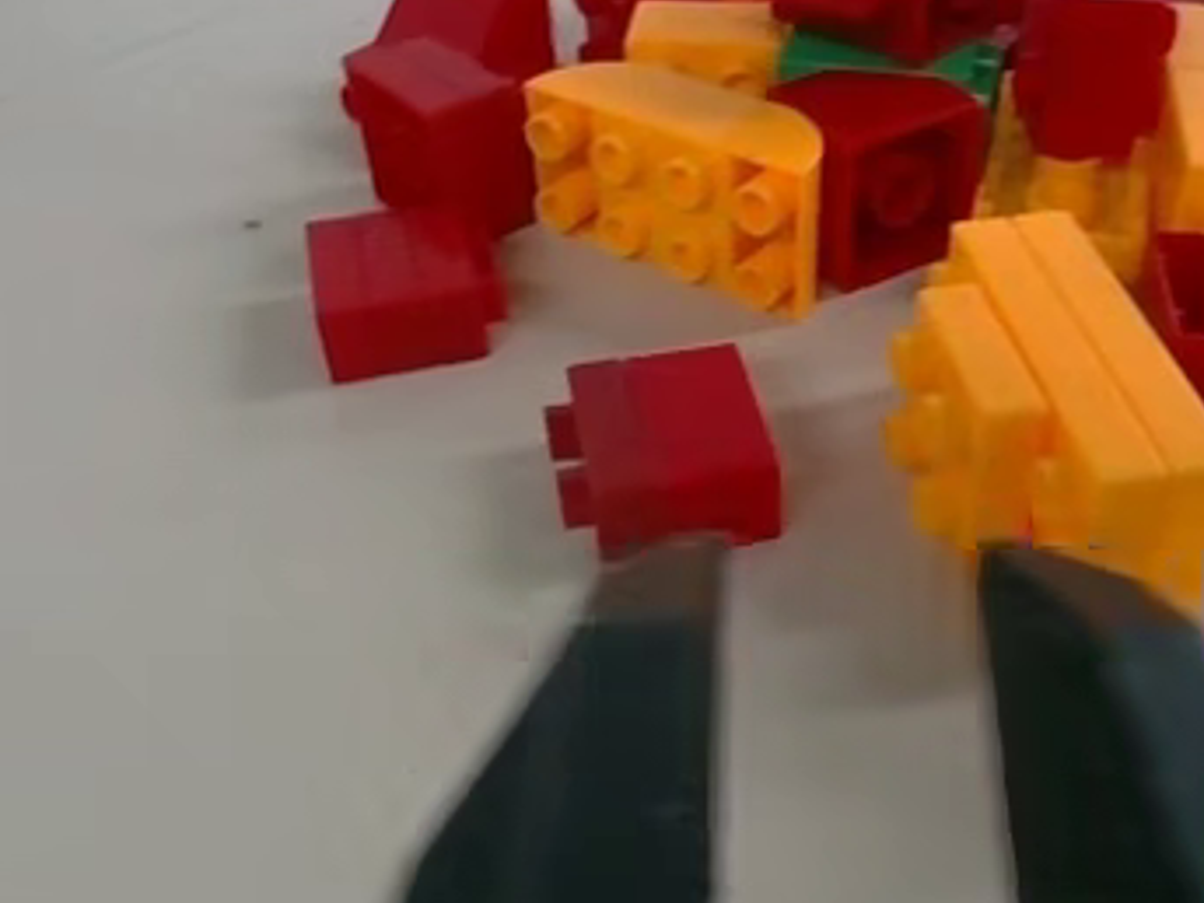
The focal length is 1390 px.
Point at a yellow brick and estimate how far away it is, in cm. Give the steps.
Pixel: (687, 176)
Edges: (648, 260), (706, 84)
Apparent size = sqrt((706 - 648)**2 + (260 - 84)**2) = 185 px
Actual size ~ 3.5 cm
Depth = focal length * actual size / apparent size = 1390 * 3.5 / 185 = 26.3 cm
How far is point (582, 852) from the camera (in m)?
0.064
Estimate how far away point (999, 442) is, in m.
0.186
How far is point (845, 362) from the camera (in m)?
0.246
